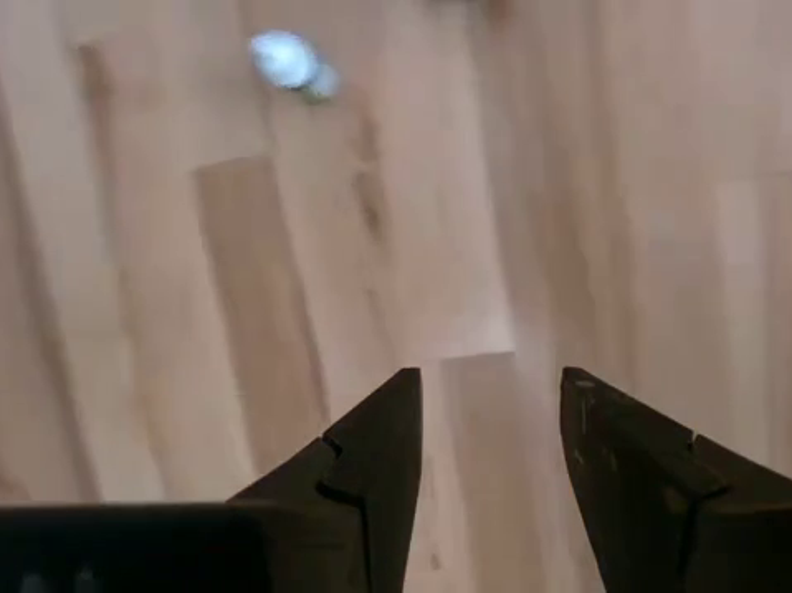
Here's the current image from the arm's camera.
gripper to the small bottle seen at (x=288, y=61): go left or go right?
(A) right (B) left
B
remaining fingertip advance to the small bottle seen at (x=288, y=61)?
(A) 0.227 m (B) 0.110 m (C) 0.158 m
B
